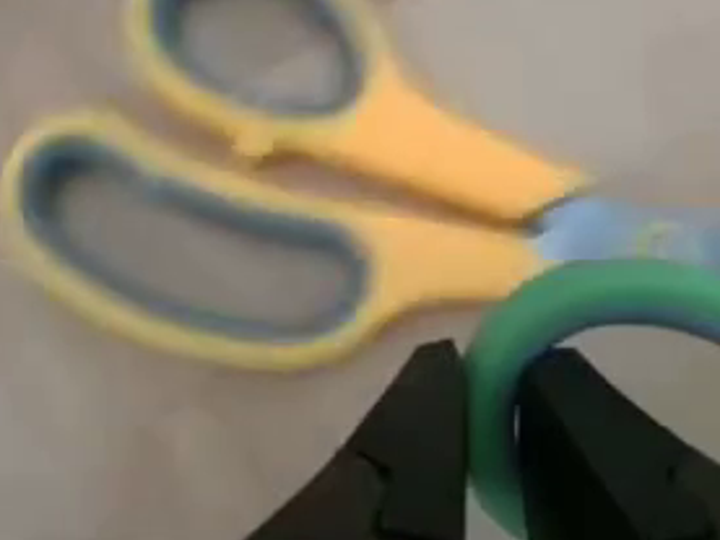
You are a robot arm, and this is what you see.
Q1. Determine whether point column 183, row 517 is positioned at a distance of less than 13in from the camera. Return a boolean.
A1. True

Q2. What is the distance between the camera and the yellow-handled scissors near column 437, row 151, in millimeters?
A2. 169

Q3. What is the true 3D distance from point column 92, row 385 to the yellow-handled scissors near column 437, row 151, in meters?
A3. 0.081

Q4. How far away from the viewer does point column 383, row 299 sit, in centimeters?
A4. 16.2

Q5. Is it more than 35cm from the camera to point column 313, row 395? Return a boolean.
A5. False

